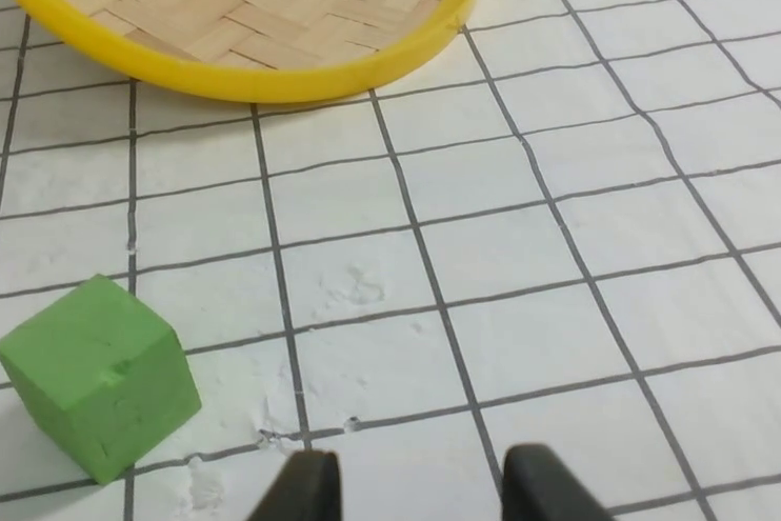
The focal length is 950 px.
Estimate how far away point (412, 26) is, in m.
0.41
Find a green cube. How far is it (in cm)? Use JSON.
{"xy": [93, 377], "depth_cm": 23.9}
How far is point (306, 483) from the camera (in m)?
0.10
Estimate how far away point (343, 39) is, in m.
0.40
